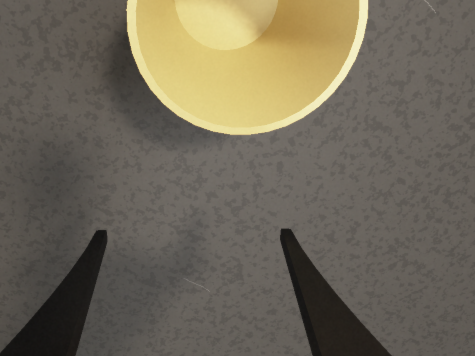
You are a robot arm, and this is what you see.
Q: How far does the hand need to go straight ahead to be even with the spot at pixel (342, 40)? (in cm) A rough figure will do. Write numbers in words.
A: three centimetres
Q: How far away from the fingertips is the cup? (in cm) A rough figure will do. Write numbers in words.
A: twelve centimetres
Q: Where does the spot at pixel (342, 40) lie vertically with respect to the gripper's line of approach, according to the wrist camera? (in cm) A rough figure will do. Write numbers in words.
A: up seven centimetres
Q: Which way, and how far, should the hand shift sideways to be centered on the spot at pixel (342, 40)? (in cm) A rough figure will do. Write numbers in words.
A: right six centimetres
